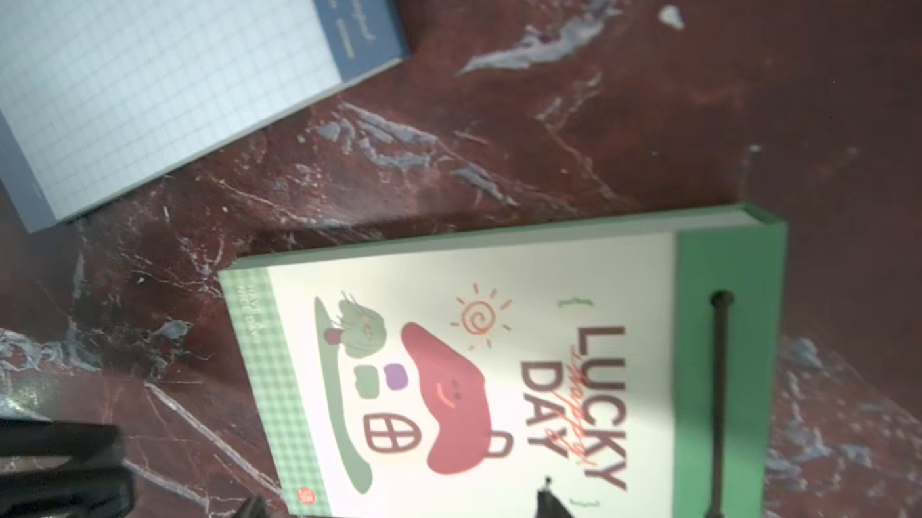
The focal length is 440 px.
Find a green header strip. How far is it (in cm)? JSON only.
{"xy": [249, 289], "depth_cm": 13.8}
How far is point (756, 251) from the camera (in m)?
0.094
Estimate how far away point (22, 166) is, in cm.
14.8
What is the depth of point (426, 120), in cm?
12.1
